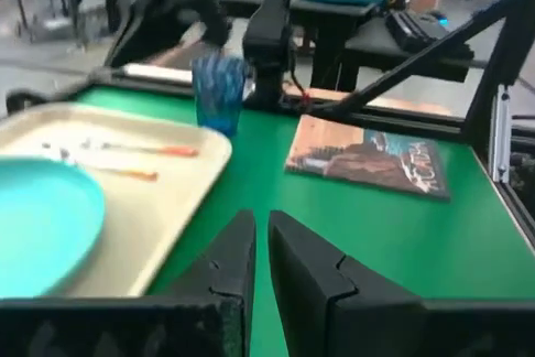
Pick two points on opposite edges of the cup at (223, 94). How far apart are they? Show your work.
Physical span ≈ 7.6 cm
Edges: (194, 90), (242, 98)
Span in the image = √((242 - 194)² + (98 - 90)²) = 49 px
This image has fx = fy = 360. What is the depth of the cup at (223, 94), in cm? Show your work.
Distance from the camera = focal length × physical span / span in the image = 360 × 7.6 / 49 = 55.8 cm
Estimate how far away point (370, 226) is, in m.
0.409
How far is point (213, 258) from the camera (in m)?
0.072
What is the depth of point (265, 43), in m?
0.585
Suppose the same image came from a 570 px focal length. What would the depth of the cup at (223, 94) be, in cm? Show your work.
Distance from the camera = focal length × physical span / span in the image = 570 × 7.6 / 49 = 88.4 cm
